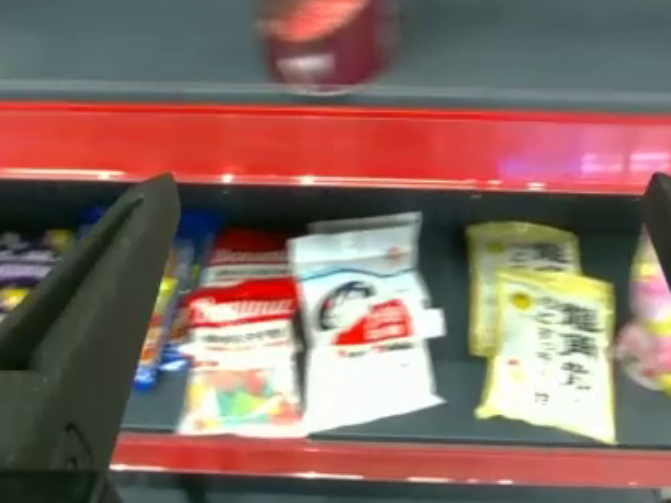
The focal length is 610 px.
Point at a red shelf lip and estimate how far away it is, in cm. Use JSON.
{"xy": [258, 144], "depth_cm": 30.1}
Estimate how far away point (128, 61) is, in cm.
33.1
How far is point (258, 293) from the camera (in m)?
0.666
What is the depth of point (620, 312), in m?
0.676
